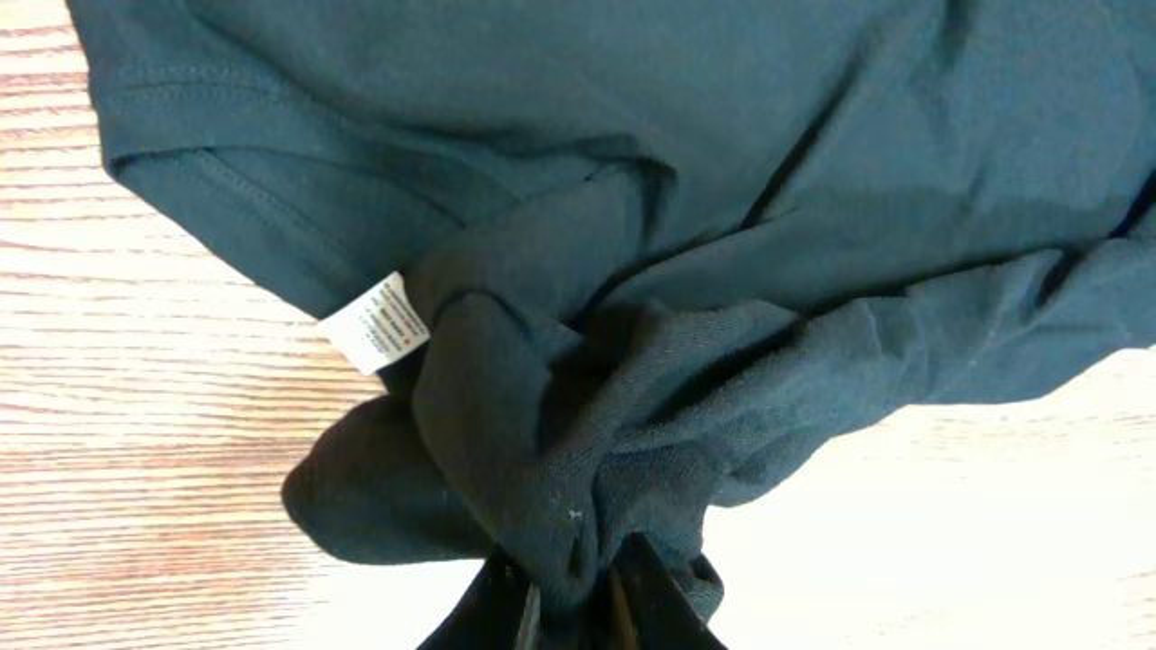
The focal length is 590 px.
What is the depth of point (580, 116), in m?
0.196
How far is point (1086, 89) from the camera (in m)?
0.247
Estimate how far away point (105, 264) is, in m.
0.194
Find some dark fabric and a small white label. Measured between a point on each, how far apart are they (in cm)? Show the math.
Dark fabric: at (755, 222), depth ≈ 22.8 cm
Small white label: at (374, 331), depth ≈ 19.8 cm
Gap in the image plane ≈ 14.4 cm
Depth gap = 22.8 - 19.8 = 3.0 cm
Distance = √(gap in the image plane² + depth gap²) = √(14.4² + 3.0²) = 14.7 cm
